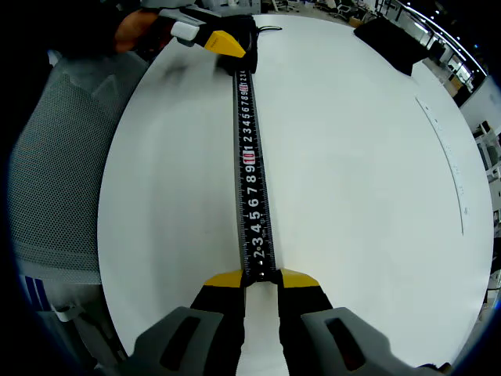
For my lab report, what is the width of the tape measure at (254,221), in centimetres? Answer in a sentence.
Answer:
The real width of the tape measure at (254,221) is roughly 2.3 cm.
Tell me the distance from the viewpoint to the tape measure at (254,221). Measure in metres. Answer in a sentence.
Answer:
The tape measure at (254,221) has a depth from the camera of 0.123 m.
